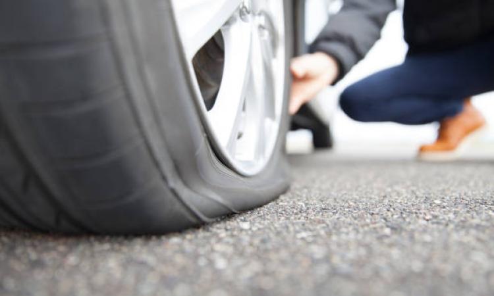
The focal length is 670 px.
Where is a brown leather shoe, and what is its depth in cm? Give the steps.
Pixel: (454, 134)
Edge pixels: (425, 160), (479, 111)
Span in the image = √((479 - 425)² + (160 - 111)²) = 73 px
True span ≈ 19.4 cm
Distance from the camera = focal length · true span / span in the image = 670 · 19.4 / 73 = 178.1 cm
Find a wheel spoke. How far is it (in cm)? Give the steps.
Pixel: (232, 84)
Edge pixels: (223, 145), (240, 21)
Span in the image = √((240 - 223)² + (145 - 21)²) = 125 px
True span ≈ 20.1 cm
Distance from the camera = focal length · true span / span in the image = 670 · 20.1 / 125 = 107.7 cm
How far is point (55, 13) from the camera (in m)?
0.833
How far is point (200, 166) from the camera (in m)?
0.950
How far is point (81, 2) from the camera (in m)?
0.836
